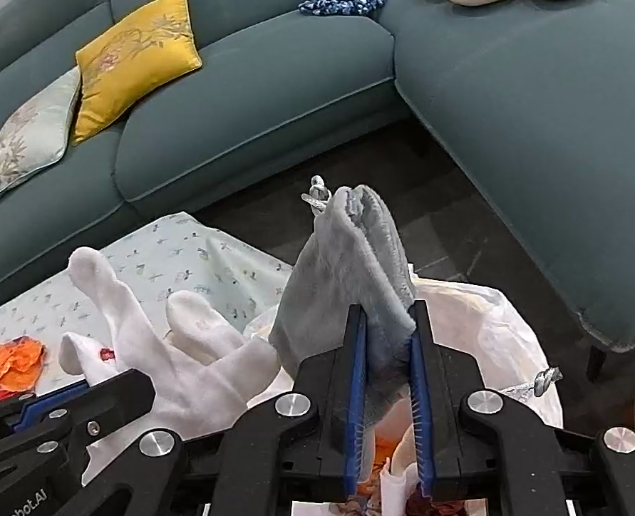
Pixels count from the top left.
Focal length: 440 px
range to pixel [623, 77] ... 0.480 m.
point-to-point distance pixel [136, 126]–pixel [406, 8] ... 0.699 m.
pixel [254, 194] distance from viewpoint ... 1.270 m.
